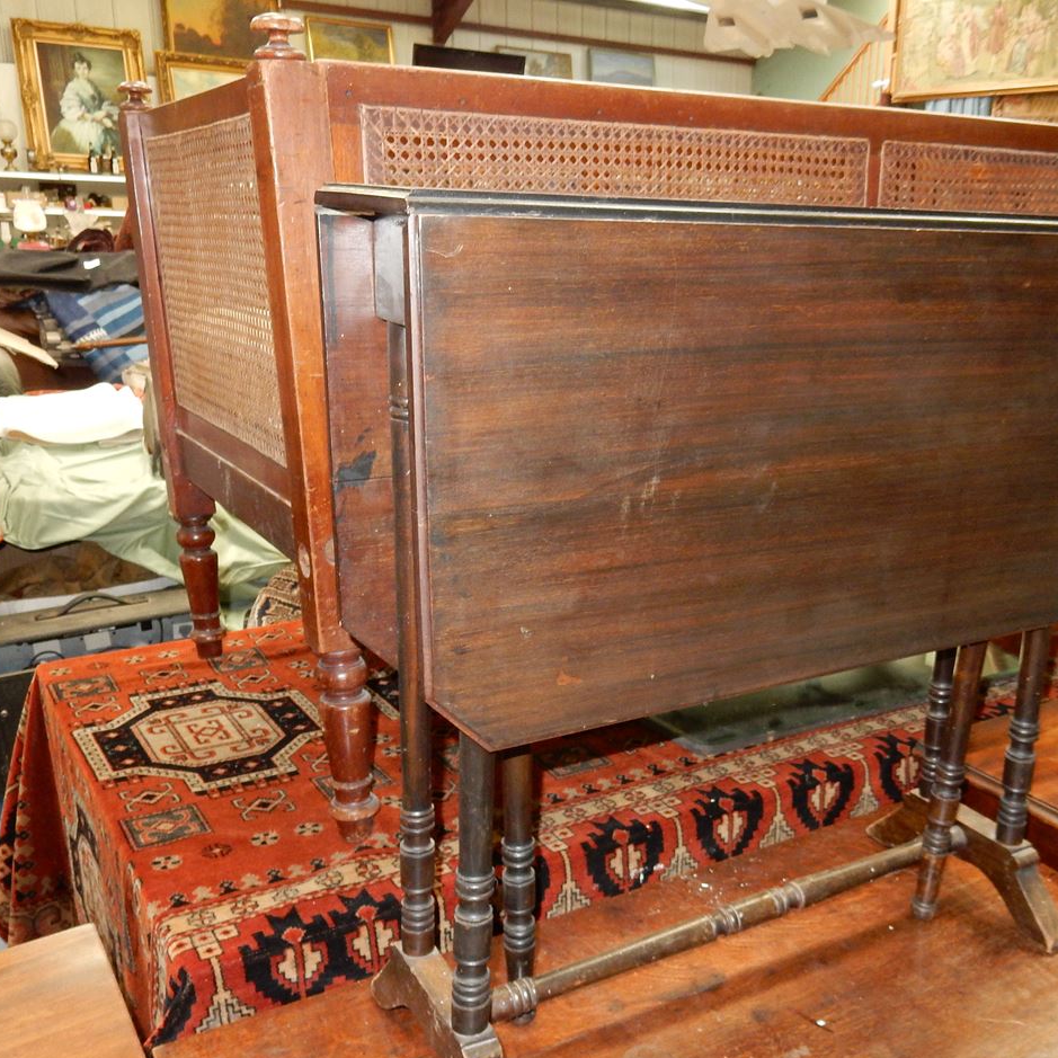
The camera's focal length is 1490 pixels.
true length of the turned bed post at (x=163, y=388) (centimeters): 67
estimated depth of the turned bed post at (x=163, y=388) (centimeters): 168
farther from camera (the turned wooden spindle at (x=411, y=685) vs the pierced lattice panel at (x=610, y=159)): pierced lattice panel
